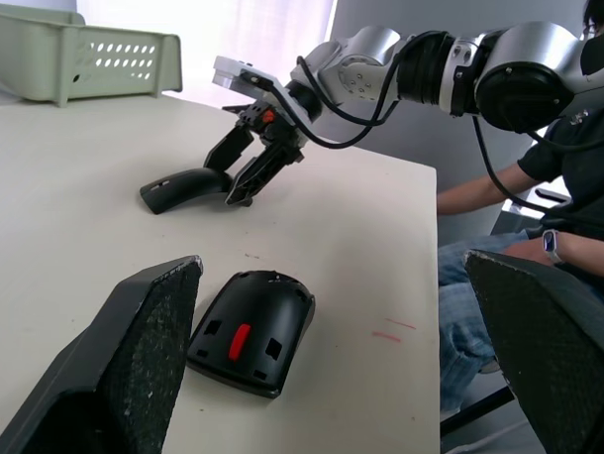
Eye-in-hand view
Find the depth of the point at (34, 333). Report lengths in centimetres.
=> 20.9cm
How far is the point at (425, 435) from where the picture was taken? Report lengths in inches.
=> 8.0in
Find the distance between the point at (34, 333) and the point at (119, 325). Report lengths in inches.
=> 7.5in
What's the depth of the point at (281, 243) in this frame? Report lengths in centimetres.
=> 35.5cm
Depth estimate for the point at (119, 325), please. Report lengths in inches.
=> 2.5in
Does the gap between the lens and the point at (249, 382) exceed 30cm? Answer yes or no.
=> no
